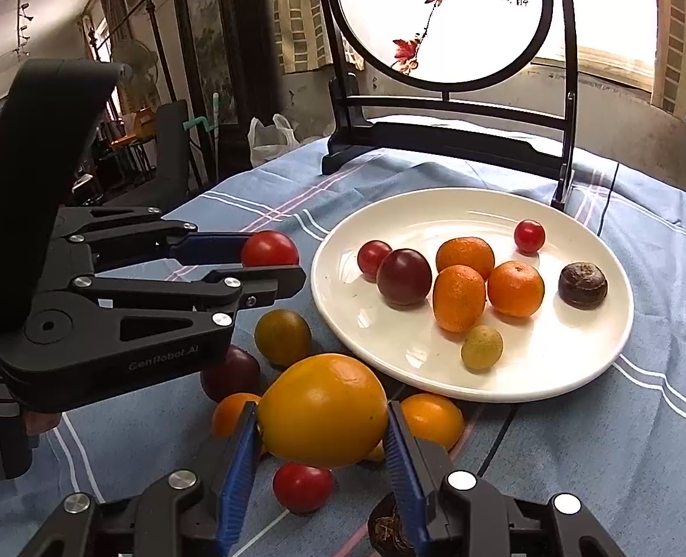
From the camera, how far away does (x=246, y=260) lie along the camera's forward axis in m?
0.185

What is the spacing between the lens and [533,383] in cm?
19.2

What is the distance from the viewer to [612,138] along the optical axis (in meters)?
0.781

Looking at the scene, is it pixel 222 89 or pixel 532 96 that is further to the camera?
pixel 222 89

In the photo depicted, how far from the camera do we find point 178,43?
157.6 cm

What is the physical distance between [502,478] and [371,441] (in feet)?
0.349

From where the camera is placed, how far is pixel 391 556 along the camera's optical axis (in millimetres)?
126

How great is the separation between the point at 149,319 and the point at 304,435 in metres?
0.065

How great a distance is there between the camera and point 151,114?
236.7 cm

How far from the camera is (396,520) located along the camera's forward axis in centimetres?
13.2

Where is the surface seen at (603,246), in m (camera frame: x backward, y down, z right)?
(-0.257, -0.035, 0.226)

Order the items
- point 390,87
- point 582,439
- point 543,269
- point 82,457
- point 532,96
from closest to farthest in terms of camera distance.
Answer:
point 582,439 < point 82,457 < point 543,269 < point 532,96 < point 390,87

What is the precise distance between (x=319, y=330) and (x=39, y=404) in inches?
8.17

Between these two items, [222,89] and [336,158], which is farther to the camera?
[222,89]

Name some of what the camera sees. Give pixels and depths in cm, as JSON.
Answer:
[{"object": "large orange fruit", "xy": [322, 410], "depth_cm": 9.9}]

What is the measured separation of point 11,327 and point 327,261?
0.239 m

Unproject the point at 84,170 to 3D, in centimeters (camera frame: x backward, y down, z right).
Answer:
(-324.1, -132.3, -288.2)

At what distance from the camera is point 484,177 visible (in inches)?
18.48
